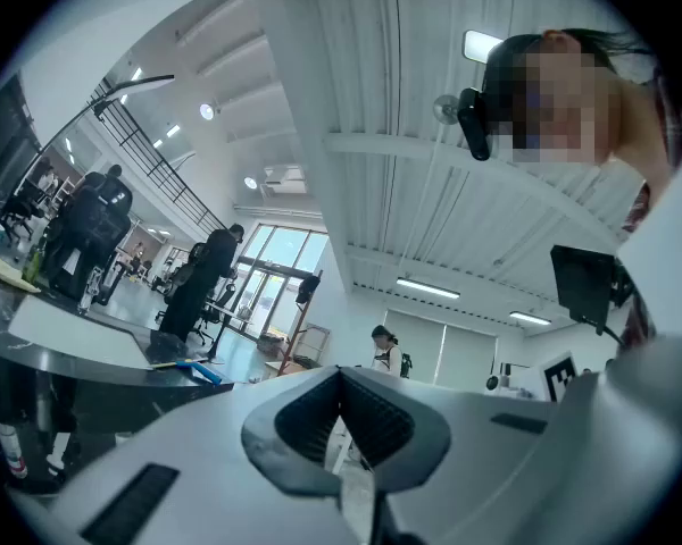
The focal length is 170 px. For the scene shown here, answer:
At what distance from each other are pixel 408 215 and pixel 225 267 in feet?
7.422

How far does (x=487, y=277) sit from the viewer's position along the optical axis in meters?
2.463

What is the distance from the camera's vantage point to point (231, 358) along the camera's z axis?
2420mm

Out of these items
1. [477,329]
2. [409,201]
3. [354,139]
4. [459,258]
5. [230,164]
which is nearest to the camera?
[354,139]

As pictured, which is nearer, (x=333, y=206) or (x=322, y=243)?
(x=333, y=206)

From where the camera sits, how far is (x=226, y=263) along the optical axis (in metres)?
1.691

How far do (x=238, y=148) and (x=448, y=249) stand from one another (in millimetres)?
6917

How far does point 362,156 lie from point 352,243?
62.38 inches

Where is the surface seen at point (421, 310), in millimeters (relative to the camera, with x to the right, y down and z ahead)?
(2157, 1010, 4305)

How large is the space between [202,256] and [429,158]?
93.09 inches

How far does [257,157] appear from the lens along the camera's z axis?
16.260ft

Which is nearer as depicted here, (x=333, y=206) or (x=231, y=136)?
(x=333, y=206)

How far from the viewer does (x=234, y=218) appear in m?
6.230

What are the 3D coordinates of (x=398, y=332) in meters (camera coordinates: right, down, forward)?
(1.516, 1.563, 4.238)

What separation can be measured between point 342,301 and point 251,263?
3.479 meters

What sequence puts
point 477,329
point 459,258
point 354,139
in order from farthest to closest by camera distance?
1. point 477,329
2. point 459,258
3. point 354,139

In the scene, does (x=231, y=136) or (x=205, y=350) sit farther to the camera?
(x=231, y=136)

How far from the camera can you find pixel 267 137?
421.5 centimetres

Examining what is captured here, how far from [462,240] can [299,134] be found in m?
2.268

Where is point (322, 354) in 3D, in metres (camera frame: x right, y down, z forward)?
(-0.473, 2.098, 4.064)

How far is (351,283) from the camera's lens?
14.515 feet

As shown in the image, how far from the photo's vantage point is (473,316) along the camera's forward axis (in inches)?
158.52

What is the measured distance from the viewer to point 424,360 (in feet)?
12.697
